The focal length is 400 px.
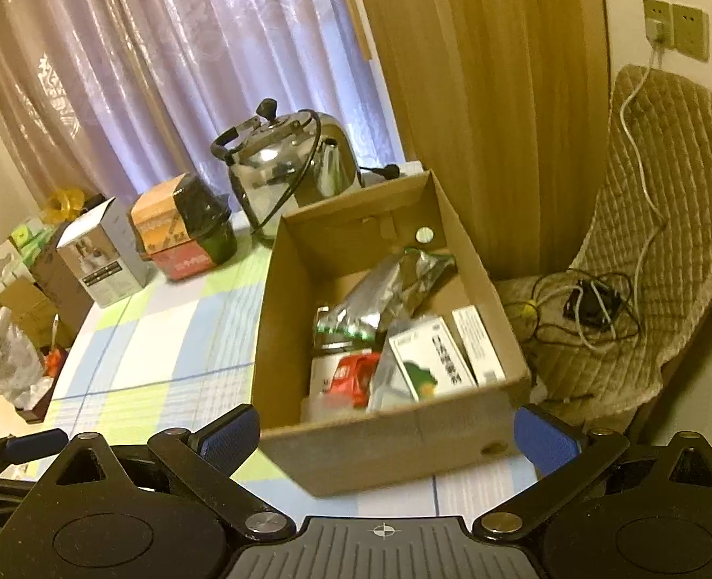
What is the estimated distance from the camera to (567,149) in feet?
2.598

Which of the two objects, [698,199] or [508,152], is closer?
[698,199]

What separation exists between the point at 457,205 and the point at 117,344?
0.776m

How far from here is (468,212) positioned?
2.958ft

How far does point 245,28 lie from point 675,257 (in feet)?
5.100

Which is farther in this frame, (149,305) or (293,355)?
(149,305)

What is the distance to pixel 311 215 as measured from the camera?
0.525 metres

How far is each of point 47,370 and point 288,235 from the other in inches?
46.87

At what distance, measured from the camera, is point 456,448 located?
0.985 feet

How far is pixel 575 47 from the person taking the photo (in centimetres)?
63.3

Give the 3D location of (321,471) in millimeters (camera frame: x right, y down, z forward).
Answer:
(-31, 152, 314)

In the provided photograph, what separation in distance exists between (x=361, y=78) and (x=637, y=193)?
1150mm

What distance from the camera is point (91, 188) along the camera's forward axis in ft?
5.276

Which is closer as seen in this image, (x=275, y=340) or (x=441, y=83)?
(x=275, y=340)

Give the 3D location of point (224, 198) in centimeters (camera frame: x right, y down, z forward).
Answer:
(-24.3, -16.9, 70.5)

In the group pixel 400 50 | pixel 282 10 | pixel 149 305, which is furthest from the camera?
pixel 282 10

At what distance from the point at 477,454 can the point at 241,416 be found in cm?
26.6

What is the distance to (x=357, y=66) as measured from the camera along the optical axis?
1391 millimetres

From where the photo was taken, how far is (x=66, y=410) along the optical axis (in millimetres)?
570

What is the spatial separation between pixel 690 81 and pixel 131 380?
102.2cm

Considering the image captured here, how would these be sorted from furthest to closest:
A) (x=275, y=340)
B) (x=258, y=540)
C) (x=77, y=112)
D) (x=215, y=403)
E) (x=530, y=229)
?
(x=77, y=112)
(x=530, y=229)
(x=215, y=403)
(x=275, y=340)
(x=258, y=540)

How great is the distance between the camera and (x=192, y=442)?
0.084 meters

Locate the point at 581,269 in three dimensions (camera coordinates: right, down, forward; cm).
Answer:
(55.3, -5.5, 88.4)
